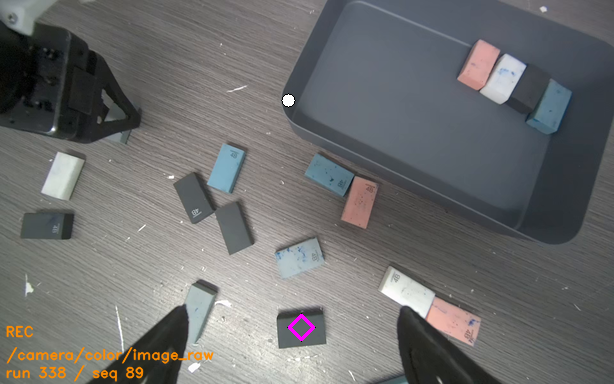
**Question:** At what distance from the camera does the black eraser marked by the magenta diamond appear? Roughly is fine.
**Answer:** 20 cm.

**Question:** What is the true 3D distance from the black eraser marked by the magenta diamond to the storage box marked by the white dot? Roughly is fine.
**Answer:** 20 cm.

